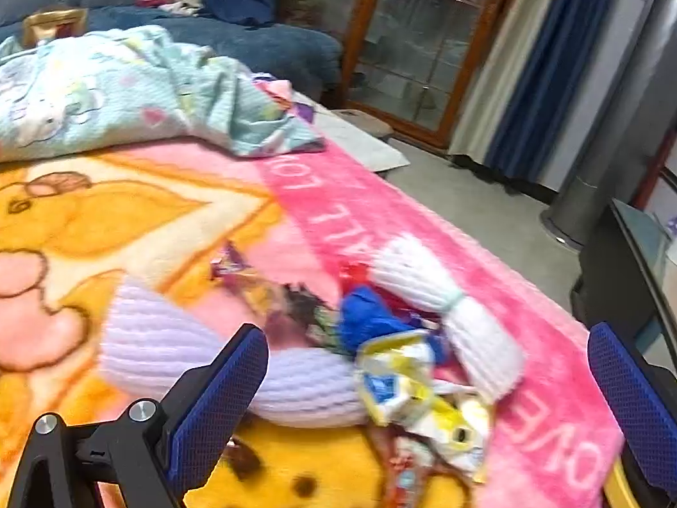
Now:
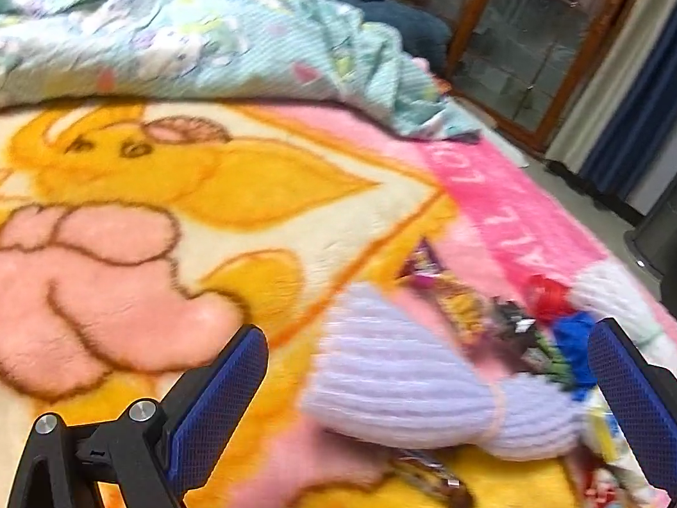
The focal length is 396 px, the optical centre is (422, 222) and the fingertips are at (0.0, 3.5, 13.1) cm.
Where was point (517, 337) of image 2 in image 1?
[302, 316]
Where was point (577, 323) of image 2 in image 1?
[353, 297]
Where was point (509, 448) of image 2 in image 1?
[274, 412]
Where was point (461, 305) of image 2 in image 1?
[259, 295]
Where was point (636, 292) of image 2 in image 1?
[438, 261]
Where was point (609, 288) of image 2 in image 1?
[402, 262]
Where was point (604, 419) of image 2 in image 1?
[364, 383]
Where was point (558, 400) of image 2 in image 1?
[330, 369]
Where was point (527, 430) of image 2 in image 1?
[287, 394]
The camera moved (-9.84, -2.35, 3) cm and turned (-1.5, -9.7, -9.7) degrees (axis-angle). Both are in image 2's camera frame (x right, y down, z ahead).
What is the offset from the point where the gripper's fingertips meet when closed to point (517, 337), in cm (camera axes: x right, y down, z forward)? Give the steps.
In image 1: (302, 316)
Lens distortion: too large to triangulate
Estimated depth: about 21.7 cm
Right of the camera: about 5.5 cm
Down from the camera: about 6.6 cm
Offset = (right, down, depth) - fingertips = (5.5, 6.6, 21.7) - (0.0, 3.5, 13.1) = (5.5, 3.1, 8.6) cm
Would closing now pinch that exact spot? no
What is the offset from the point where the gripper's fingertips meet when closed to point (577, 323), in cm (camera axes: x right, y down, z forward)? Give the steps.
In image 1: (353, 297)
Lens distortion: too large to triangulate
Estimated depth: about 21.8 cm
Right of the camera: about 9.2 cm
Down from the camera: about 6.1 cm
Offset = (right, down, depth) - fingertips = (9.2, 6.1, 21.8) - (0.0, 3.5, 13.1) = (9.2, 2.6, 8.7) cm
Would closing now pinch that exact spot? no
